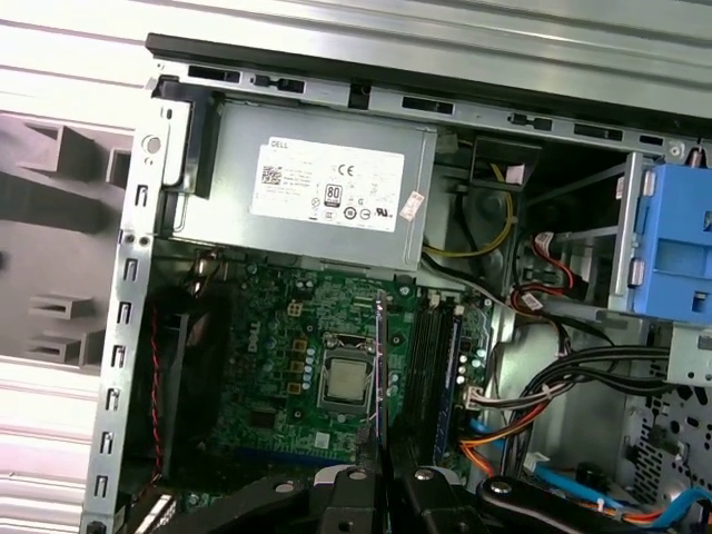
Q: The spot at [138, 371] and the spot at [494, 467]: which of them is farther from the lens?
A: spot at [494, 467]
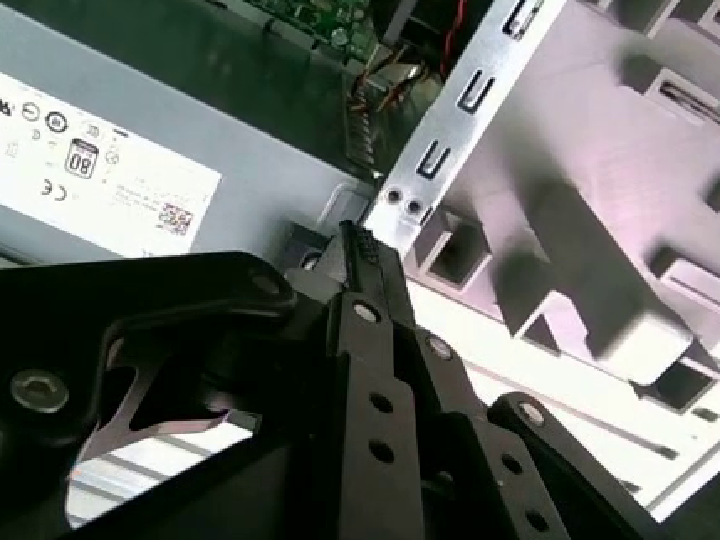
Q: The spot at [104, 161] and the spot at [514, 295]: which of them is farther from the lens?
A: spot at [514, 295]
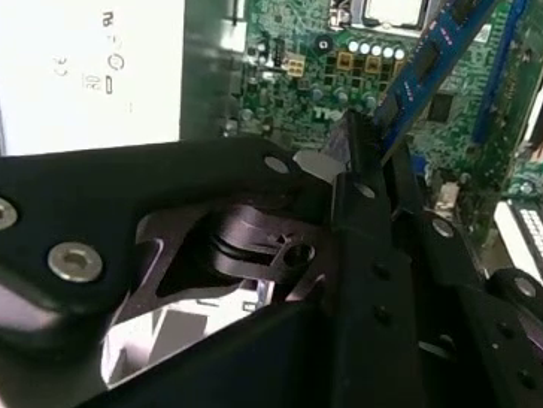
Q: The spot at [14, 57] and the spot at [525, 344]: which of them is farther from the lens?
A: spot at [14, 57]
